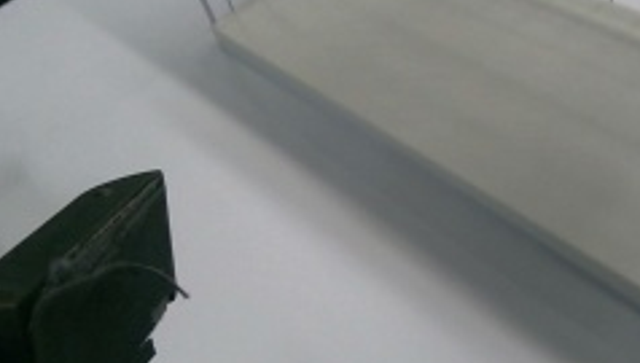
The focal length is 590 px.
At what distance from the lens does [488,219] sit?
0.283 meters

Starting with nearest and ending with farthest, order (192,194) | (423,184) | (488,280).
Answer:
(488,280) < (423,184) < (192,194)

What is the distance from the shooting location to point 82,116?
15.63 inches

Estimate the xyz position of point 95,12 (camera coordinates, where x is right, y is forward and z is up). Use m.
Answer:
(-0.172, 0.464, 0.131)

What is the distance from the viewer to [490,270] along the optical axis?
0.268m

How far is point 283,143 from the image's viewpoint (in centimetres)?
34.3

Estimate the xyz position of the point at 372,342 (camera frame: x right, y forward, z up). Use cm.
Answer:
(2.4, 26.5, -7.3)

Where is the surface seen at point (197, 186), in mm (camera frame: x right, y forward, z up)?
(-68, 341, -3)

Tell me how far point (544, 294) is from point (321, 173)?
0.133 meters

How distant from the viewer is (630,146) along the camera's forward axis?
0.270 m

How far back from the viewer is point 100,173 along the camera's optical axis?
365 mm

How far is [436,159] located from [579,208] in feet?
0.238

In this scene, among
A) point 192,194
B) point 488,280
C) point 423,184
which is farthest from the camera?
point 192,194

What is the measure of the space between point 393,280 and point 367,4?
0.188 m

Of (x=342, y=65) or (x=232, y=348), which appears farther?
(x=342, y=65)

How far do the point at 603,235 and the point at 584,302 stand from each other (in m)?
0.031

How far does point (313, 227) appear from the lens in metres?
0.306

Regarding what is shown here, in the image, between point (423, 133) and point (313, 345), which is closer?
point (313, 345)

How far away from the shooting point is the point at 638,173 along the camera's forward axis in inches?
10.28

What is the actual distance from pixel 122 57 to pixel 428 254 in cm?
26.8

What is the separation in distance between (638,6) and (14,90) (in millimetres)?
420

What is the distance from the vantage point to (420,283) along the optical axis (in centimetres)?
27.4

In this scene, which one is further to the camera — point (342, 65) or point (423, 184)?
point (342, 65)
